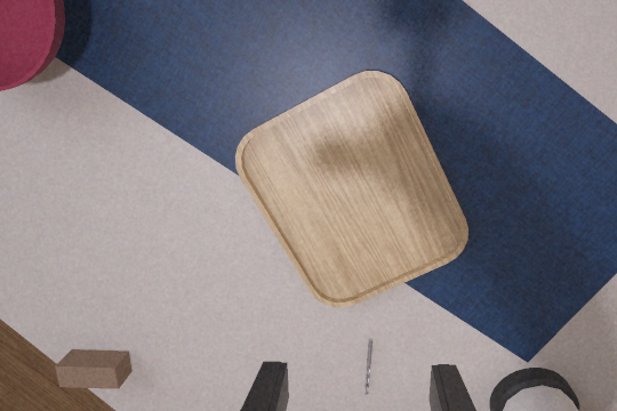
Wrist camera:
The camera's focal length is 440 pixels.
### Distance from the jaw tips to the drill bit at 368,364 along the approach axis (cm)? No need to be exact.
Approx. 27 centimeters.

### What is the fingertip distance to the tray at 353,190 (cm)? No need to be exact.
Approx. 27 centimeters.

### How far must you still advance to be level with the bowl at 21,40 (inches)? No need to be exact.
Approx. 11 inches.

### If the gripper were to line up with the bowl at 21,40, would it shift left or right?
Left.

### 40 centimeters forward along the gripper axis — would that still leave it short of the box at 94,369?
No.

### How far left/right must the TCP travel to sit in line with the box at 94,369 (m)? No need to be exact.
0.27 meters to the left.

